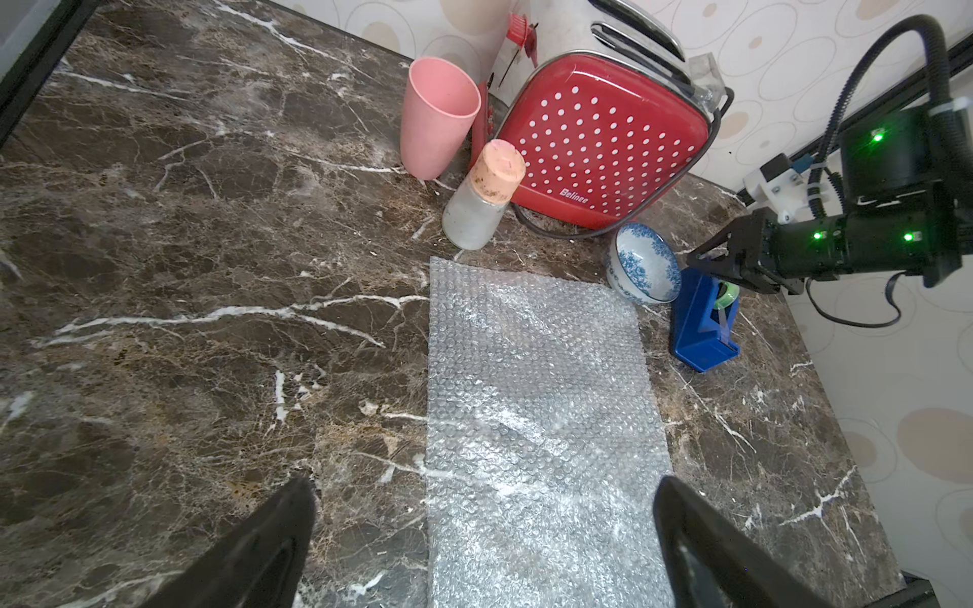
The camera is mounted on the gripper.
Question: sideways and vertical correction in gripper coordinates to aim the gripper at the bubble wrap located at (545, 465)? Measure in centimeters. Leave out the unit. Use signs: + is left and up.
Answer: [-6.5, -21.0]

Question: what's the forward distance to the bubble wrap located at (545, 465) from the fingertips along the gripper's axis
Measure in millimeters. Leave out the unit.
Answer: 180

